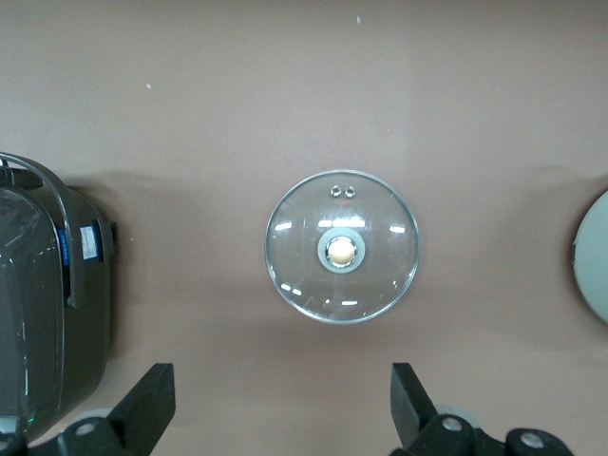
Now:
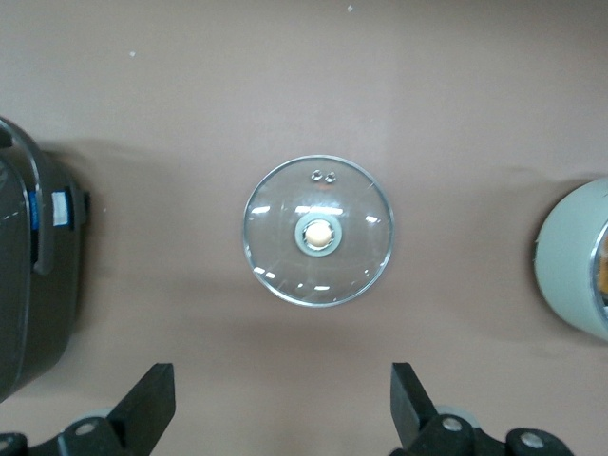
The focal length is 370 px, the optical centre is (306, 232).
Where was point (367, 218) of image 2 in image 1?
[390, 229]
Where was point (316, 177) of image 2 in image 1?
[336, 192]
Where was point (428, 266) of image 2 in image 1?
[458, 276]
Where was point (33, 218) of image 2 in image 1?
[64, 255]
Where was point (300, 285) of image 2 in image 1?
[327, 301]
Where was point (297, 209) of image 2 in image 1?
[319, 225]
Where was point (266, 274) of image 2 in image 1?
[292, 290]
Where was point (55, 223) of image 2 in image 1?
[85, 257]
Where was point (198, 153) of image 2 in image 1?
[216, 177]
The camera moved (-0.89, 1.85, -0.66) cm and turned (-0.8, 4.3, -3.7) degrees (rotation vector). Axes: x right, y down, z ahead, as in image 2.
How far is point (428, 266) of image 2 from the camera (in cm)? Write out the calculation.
Same point in image 1: (458, 276)
Lens distortion: small
With the camera's turn undone = (458, 276) rotated by (0.8, -4.3, 3.7) degrees = (423, 278)
Disparity in y = 278 - 266 = 12 px
Pixels from centre = 278 - 232 = 46 px
Depth = (focal length * move down - pixels from centre * move ahead) / disparity = (370 * 1.85 - 46 * (-0.66)) / 12 = (684.5 - (-30.36)) / 12 = 714.86 / 12 = 59.6 cm
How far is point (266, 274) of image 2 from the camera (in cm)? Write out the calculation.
Same point in image 1: (292, 290)
Lens distortion: small
With the camera's turn undone = (292, 290) rotated by (0.8, -4.3, 3.7) degrees = (261, 283)
Disparity in y = 283 - 274 = 9 px, too small to triangulate
Estimated depth ≈ 59.0 cm
